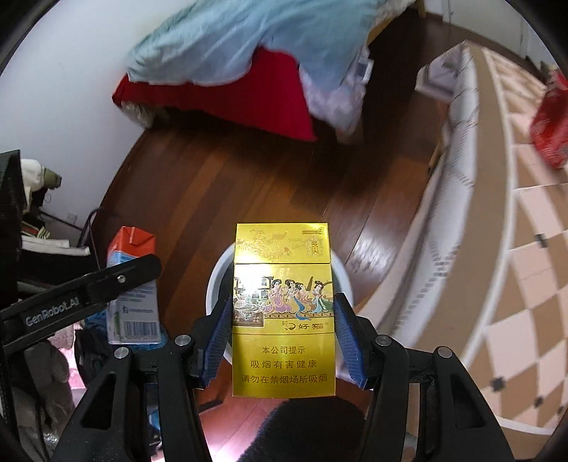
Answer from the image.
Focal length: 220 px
deeper of the spot at pixel column 457, row 338 and the bin at pixel column 216, row 280: The bin at pixel column 216, row 280
estimated 3D distance, the yellow cigarette pack at pixel column 284, row 312 to the spot at pixel column 118, row 183: 171.2cm
camera-nearest of the spot at pixel column 313, row 121 and the yellow cigarette pack at pixel column 284, row 312: The yellow cigarette pack at pixel column 284, row 312
the spot at pixel column 326, row 334 depth value: 10.6cm
the milk carton at pixel column 134, row 311 camera range: 11.9cm
depth reading for the spot at pixel column 307, row 294: 11.3cm
the spot at pixel column 118, row 183 distance from lens: 123.6cm
